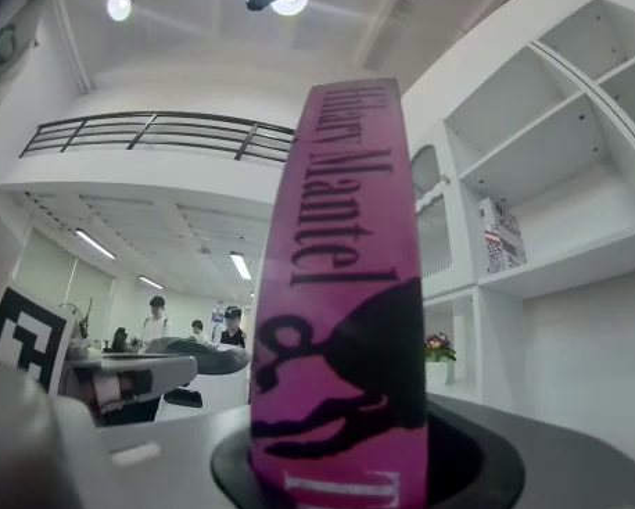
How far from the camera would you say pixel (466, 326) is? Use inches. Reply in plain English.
Measured from the camera, pixel (466, 326) is 23.4 in away.
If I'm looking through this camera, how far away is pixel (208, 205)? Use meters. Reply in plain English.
Along the camera's viewing axis, pixel (208, 205) is 2.309 m out.
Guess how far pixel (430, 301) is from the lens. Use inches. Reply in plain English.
The distance from the camera to pixel (430, 301) is 19.3 in.
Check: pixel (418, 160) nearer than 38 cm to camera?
No
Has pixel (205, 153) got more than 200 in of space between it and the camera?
No
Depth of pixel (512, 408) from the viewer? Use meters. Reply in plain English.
Pixel (512, 408) has a depth from the camera of 0.263 m.
